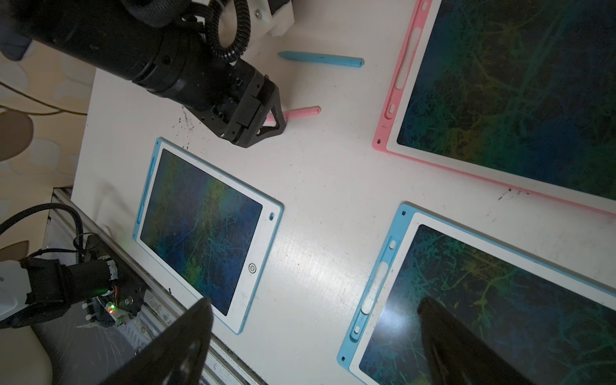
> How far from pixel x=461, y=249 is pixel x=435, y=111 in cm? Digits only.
12.8
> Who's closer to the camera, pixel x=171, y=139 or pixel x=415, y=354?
pixel x=415, y=354
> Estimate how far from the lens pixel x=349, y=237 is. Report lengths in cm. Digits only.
25.1
